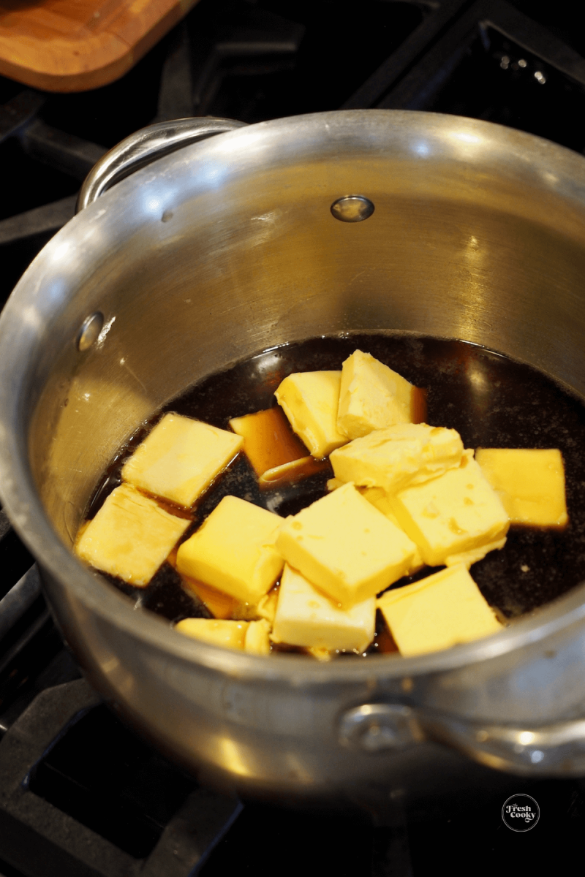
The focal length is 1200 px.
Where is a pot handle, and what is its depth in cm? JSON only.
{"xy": [148, 152], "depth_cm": 43.1}
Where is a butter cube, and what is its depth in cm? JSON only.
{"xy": [344, 547], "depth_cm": 39.7}
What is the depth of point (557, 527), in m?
0.439
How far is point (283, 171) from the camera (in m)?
0.435
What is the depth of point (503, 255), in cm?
45.9
